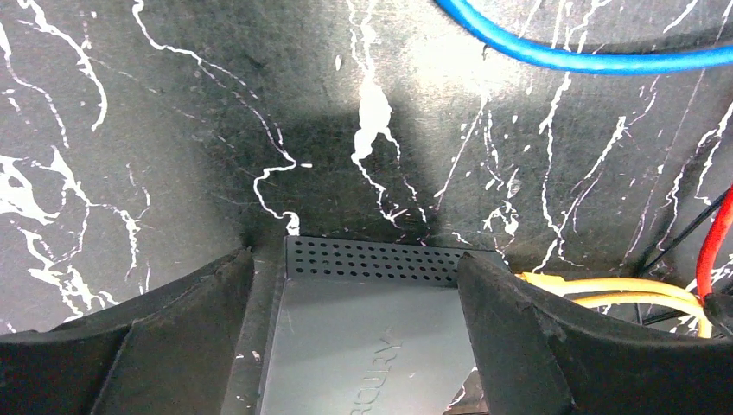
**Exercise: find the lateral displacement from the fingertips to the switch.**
0.4 cm right, approximately.

